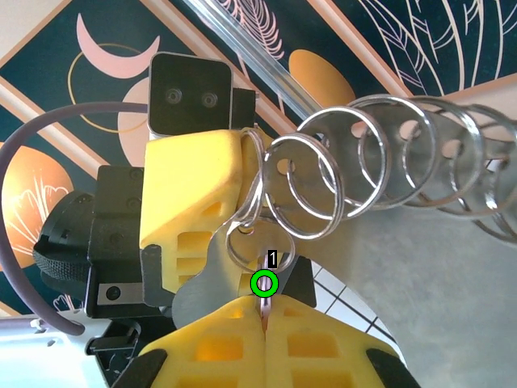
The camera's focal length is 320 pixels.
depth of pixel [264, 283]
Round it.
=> Its depth is about 4 inches.
